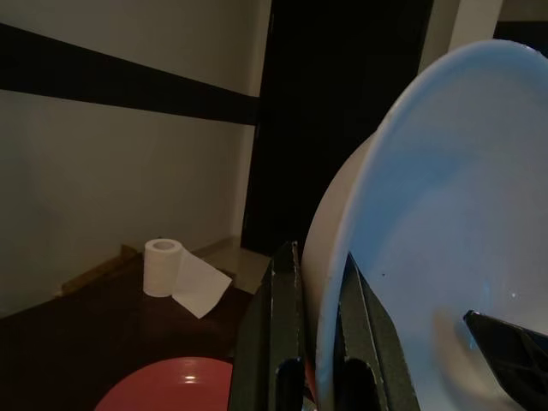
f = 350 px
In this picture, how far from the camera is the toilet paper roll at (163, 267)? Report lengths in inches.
From where the picture was taken, the toilet paper roll at (163, 267) is about 25.8 in away.

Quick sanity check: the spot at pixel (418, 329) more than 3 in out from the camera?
Yes.

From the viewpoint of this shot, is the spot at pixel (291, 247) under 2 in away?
No.

